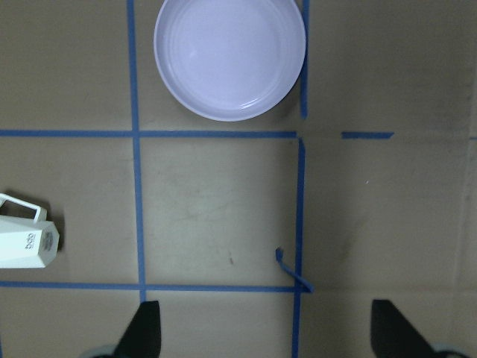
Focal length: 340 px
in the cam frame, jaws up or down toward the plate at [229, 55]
Up
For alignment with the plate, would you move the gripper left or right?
Left
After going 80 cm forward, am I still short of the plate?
Nope
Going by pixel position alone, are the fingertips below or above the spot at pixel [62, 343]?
Above
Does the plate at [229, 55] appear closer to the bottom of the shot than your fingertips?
Nope
